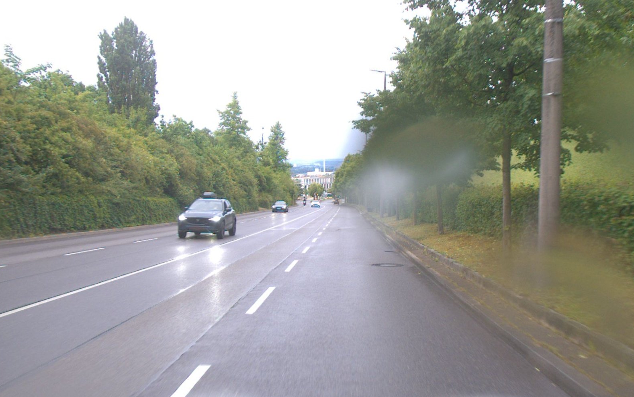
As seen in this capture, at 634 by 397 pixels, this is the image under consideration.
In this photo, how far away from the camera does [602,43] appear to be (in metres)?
13.1

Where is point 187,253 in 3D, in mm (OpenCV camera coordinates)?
(-4031, 1627, 20453)

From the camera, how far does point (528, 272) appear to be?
10.7 metres

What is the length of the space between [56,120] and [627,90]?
25.1 meters

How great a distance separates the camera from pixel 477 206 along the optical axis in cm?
1969

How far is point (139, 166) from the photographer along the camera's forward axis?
36.5 m

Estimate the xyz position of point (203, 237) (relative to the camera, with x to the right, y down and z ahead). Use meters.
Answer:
(-5.05, 1.65, 29.12)

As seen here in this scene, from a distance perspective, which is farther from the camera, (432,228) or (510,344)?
(432,228)

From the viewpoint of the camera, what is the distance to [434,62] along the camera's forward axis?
12.9 meters

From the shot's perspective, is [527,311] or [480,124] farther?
[480,124]

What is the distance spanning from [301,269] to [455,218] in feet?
30.8

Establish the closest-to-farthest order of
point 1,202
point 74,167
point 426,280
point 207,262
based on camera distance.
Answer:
1. point 426,280
2. point 207,262
3. point 1,202
4. point 74,167

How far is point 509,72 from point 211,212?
62.4 ft

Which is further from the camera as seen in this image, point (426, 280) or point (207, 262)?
point (207, 262)

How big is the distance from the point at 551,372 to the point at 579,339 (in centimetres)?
81

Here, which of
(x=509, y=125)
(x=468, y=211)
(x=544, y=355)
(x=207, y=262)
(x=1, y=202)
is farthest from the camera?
(x=1, y=202)

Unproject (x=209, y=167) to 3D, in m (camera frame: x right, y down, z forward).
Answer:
(-10.27, -2.83, 62.87)

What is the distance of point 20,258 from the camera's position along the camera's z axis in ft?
58.7

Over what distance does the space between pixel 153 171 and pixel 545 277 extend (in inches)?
1394

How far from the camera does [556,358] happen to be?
5983mm

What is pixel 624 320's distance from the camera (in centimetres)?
658

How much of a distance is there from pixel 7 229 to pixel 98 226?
308 inches

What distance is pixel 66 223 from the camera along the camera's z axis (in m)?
27.5
